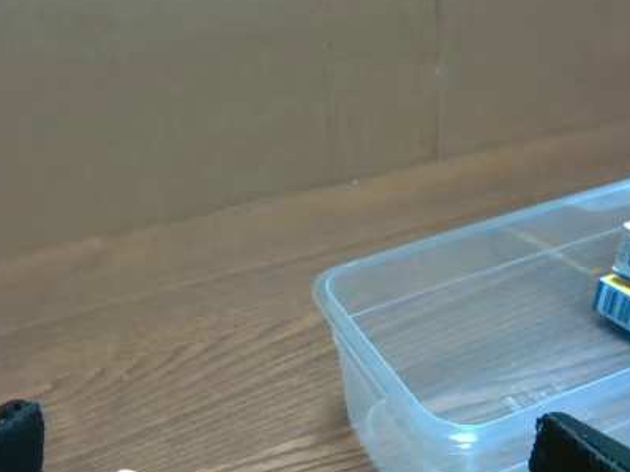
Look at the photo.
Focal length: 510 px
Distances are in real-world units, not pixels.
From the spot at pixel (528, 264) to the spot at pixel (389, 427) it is 6.1 inches.
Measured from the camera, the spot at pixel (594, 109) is 28.7 inches away.
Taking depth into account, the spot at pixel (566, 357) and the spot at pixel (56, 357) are 14.8 inches apart.
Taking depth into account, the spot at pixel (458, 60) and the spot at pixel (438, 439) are 21.6 inches apart.
